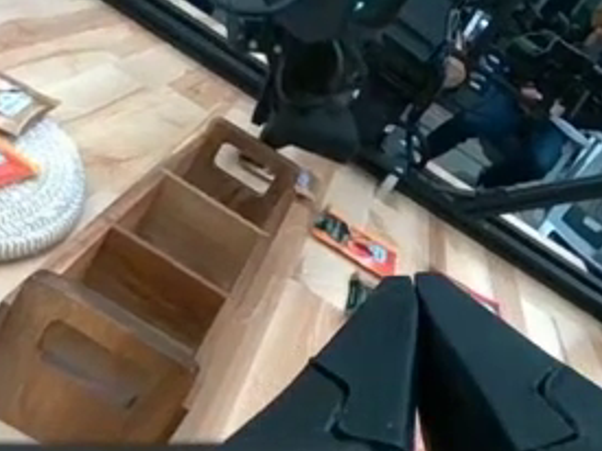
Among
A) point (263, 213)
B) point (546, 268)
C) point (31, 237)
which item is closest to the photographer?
point (31, 237)

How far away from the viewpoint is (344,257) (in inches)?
21.93

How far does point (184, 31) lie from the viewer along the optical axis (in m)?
0.763

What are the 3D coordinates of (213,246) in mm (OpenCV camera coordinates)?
(-49, 11, 407)

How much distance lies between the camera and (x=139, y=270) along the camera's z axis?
337 millimetres

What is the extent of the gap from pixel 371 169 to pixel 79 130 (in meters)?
0.350

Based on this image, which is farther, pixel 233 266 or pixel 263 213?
pixel 263 213

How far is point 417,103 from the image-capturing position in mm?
720

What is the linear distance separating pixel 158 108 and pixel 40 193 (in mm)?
218

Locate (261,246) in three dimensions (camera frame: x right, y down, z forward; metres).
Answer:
(-0.021, 0.011, 0.393)

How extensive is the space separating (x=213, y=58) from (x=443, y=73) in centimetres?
24.6

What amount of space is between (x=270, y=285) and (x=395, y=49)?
0.322m

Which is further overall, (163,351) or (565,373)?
(163,351)

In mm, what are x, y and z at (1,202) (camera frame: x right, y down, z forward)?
(-152, -12, 373)

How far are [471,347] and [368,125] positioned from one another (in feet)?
2.209

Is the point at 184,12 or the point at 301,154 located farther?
the point at 184,12

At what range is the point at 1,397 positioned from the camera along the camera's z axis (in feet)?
0.919

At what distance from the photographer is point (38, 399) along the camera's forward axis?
0.908 ft

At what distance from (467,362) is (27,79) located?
0.502 m

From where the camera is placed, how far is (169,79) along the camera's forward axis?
665 millimetres

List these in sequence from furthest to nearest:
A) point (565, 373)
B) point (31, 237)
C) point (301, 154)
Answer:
1. point (301, 154)
2. point (31, 237)
3. point (565, 373)

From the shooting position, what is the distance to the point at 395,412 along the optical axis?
0.066 meters

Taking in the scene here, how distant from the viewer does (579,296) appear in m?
0.780
